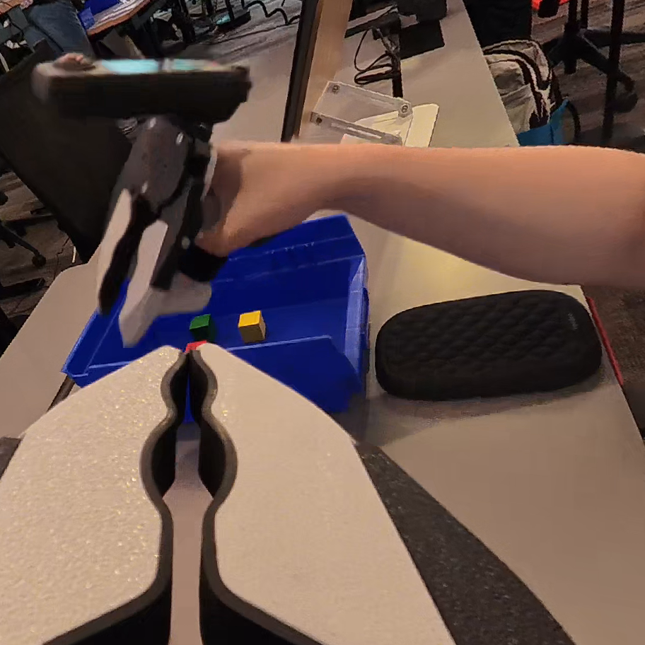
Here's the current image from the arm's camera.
Input: How long would a straight line from the yellow cube at column 252, row 326 to the blue bin at column 332, row 368 be?
Output: Straight line: 0.170 meters.
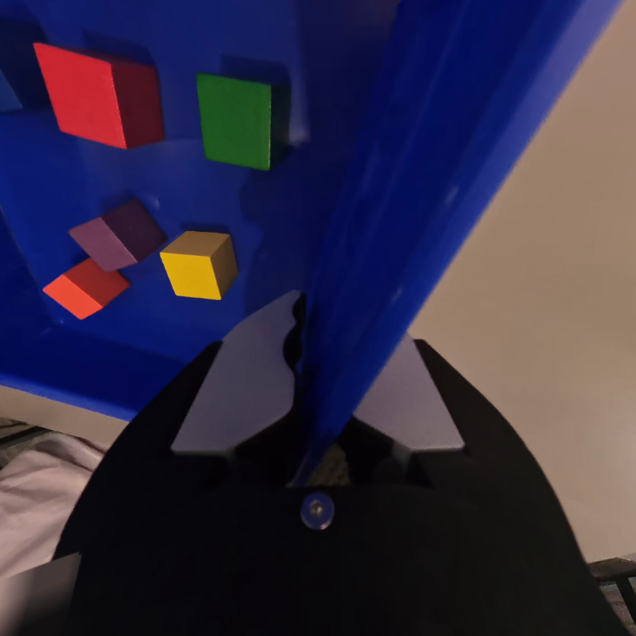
Input: How long would a straight line from the spot at column 365, row 592 to the dark stand at column 627, row 578 be?
Output: Straight line: 3.608 meters.
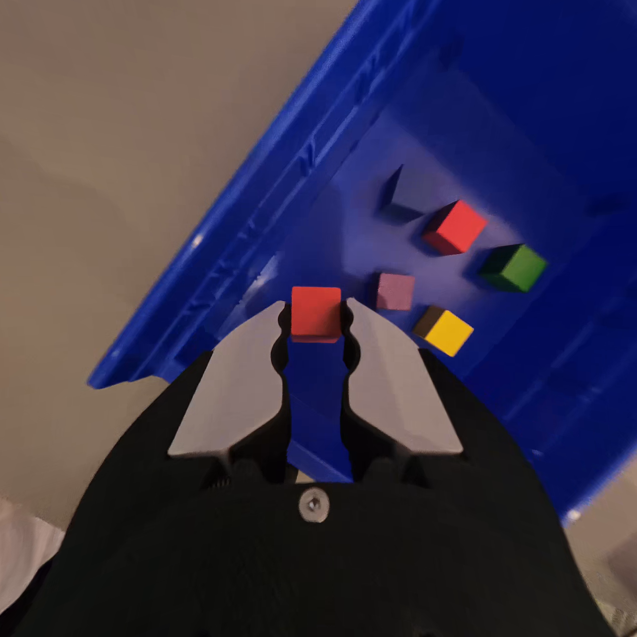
Input: How long would a straight line from the orange-red cube at column 315, row 312 to the spot at column 399, row 48 be?
Output: Straight line: 0.143 meters.
